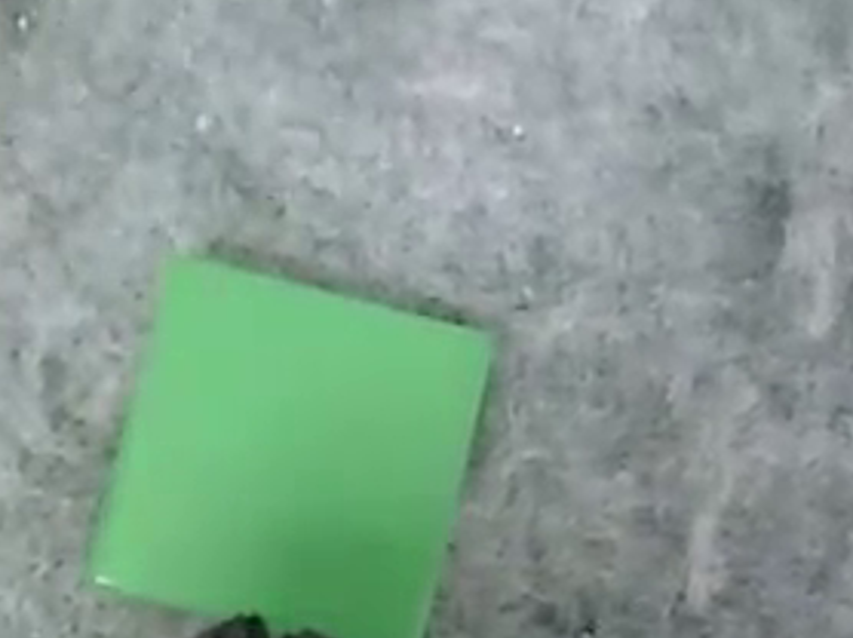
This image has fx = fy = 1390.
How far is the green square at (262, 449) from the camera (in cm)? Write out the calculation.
Actual span ≈ 3.6 cm
Opposite edges: (126, 413), (459, 501)
Span in pixels = √((459 − 126)² + (501 − 413)²) = 344 px
Distance from the camera = focal length × actual span ÷ span in pixels = 1390 × 3.6 ÷ 344 = 14.5 cm
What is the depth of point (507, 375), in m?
0.153
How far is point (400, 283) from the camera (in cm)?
15.2
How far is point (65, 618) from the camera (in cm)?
14.5
